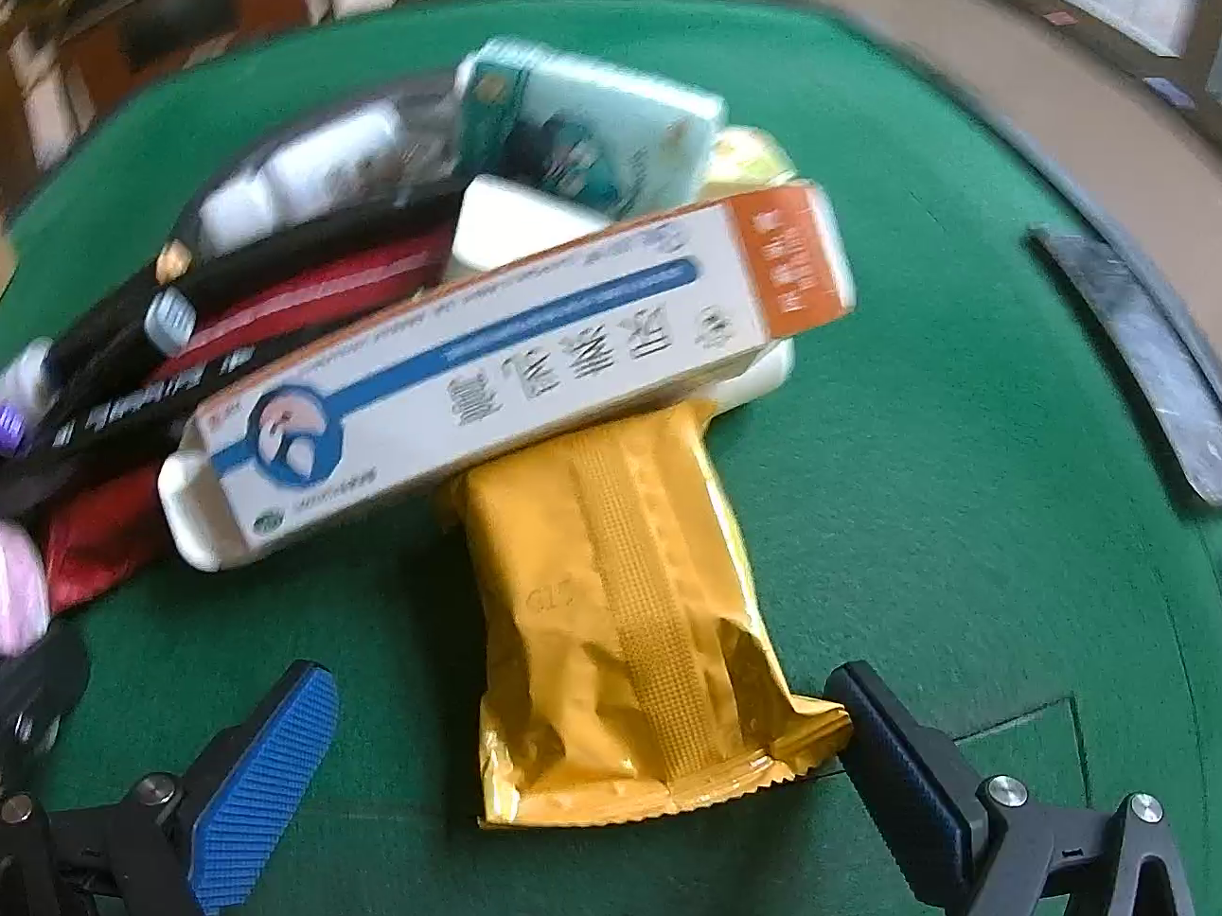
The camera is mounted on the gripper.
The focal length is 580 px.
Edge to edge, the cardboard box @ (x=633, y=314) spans three centimetres.
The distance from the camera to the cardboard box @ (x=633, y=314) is nine centimetres.
